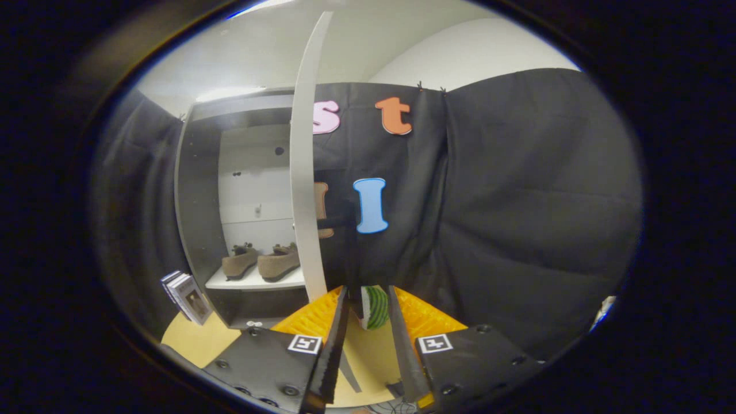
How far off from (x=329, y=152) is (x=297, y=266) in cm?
64.7

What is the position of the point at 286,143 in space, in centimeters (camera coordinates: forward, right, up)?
(66.6, -35.6, 33.5)

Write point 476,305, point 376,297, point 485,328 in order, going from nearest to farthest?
1. point 485,328
2. point 376,297
3. point 476,305

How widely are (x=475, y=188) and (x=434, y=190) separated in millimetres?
238

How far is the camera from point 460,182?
2.884ft

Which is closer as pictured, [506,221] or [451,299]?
[506,221]

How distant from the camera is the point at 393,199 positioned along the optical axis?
97.9cm

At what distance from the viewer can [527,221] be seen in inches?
21.91

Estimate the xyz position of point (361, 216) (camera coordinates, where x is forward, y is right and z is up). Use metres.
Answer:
(0.965, -0.056, -0.012)

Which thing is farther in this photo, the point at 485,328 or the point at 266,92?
the point at 266,92

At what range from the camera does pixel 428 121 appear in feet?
2.937

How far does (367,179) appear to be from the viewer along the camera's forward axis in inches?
36.79

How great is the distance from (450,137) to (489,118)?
277 millimetres

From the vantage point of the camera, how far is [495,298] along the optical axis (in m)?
0.670

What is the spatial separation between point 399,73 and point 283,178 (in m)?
1.839

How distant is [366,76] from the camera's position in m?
2.079

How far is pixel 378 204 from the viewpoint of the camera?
96.5cm

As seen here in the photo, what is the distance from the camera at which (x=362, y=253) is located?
1.015 metres

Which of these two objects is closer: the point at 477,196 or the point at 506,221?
the point at 506,221

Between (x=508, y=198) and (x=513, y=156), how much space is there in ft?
0.693

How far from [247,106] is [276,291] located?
2.612 ft

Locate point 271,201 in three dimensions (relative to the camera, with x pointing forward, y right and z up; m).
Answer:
(0.654, -0.390, 0.057)

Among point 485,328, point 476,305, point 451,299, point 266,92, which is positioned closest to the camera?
point 485,328
